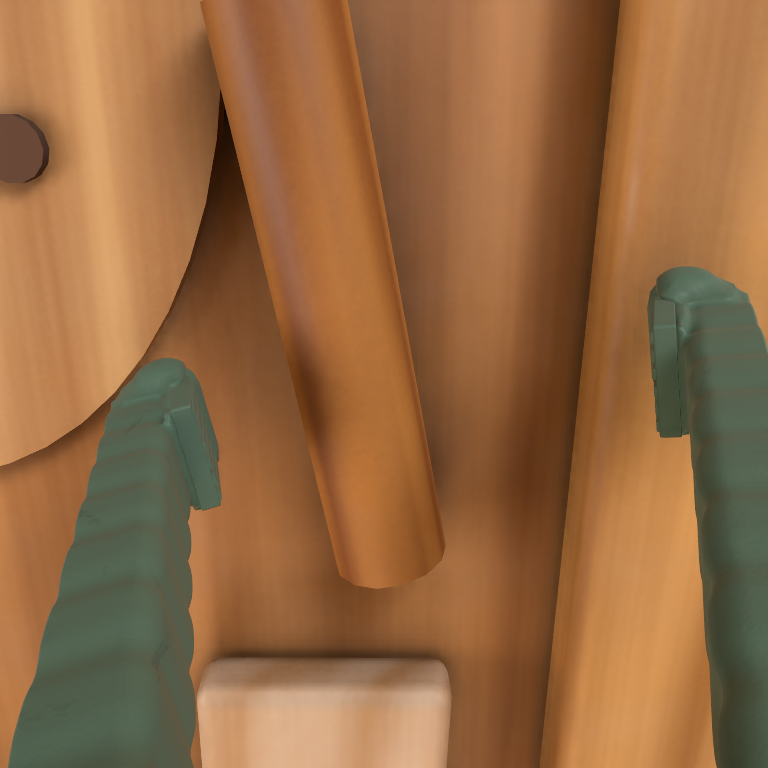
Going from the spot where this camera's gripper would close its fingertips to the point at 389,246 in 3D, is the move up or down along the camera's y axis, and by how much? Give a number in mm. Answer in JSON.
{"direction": "up", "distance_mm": 42}

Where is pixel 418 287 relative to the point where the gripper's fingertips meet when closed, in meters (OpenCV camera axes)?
(0.001, -0.033, 0.036)

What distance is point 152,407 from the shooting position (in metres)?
0.207

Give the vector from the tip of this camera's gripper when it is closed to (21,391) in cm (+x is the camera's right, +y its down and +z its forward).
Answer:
(-14.9, 0.7, 3.6)

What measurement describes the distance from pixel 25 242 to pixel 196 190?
0.208ft

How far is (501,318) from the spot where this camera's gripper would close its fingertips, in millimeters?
57

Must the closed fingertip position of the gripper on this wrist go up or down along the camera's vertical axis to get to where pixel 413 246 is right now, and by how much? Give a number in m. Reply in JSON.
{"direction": "up", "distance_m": 0.047}

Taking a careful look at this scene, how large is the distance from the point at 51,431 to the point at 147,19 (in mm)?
151

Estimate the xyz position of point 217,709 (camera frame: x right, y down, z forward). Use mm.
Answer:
(-70, 137, 301)

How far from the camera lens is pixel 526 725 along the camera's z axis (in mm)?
344

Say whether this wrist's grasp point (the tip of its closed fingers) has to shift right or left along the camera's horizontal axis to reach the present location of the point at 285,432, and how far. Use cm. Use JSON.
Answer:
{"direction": "left", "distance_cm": 5.2}

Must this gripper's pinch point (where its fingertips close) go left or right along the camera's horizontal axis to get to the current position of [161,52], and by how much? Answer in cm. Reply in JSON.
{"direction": "left", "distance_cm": 8.4}

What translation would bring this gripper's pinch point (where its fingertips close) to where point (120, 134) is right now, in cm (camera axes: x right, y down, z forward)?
(-10.0, -7.9, 0.6)

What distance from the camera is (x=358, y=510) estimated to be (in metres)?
0.253

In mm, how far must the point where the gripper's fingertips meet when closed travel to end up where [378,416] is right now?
22

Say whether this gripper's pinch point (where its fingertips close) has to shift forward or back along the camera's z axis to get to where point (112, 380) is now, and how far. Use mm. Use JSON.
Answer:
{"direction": "forward", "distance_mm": 35}

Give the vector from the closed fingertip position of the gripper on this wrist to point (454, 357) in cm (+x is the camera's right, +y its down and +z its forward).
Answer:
(1.5, -0.7, 4.6)

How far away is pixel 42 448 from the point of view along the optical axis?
0.277 meters

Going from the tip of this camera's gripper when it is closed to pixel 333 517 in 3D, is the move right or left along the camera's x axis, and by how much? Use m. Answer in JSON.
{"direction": "left", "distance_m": 0.031}

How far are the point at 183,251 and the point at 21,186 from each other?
57 mm
